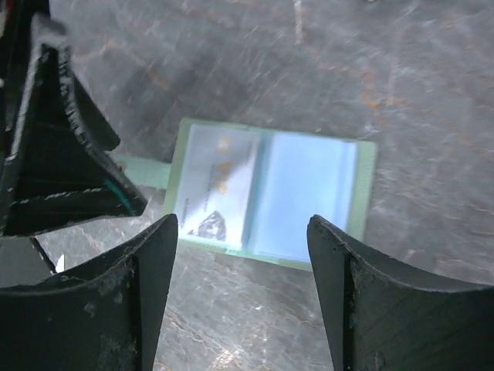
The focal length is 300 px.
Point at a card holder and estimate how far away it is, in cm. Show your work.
Pixel: (270, 193)
Endpoints: (231, 254), (248, 127)
Span in pixels = √((248 - 231)² + (254 - 127)²) = 128 px
Actual span ≈ 10.4 cm
Depth = focal length × actual span / span in pixels = 300 × 10.4 / 128 = 24.4 cm
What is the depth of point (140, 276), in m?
0.095
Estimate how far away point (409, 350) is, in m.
0.063
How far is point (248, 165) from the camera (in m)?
0.239
